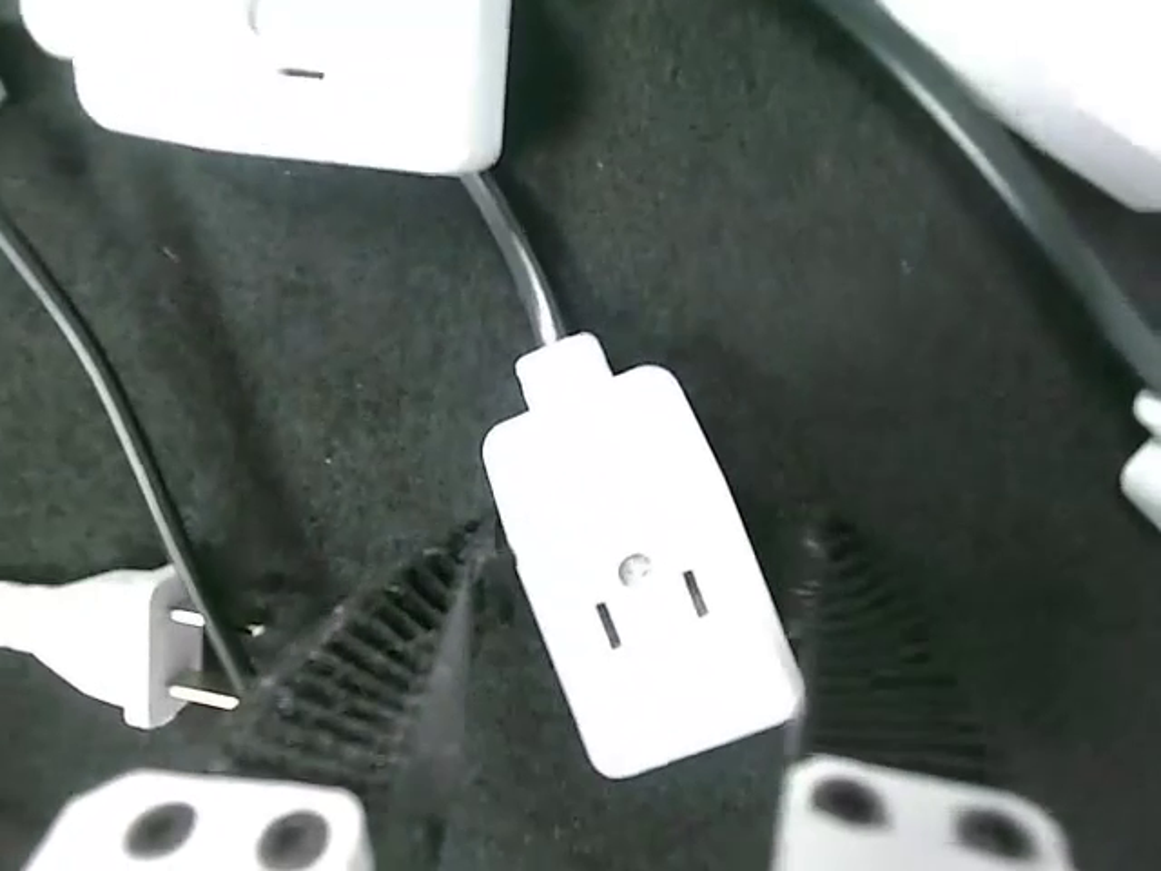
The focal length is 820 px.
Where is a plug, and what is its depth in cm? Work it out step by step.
Pixel: (643, 581)
Opposite edges: (525, 588), (735, 507)
Size in pixels = sqrt((735 - 525)^2 + (588 - 507)^2) = 225 px
Real size ≈ 2.9 cm
Distance from the camera = focal length * real size / size in pixels = 820 * 2.9 / 225 = 10.6 cm
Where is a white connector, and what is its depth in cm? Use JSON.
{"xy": [102, 630], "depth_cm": 12.2}
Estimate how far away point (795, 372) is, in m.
0.120
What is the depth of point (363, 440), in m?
0.125
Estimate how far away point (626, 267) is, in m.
0.118
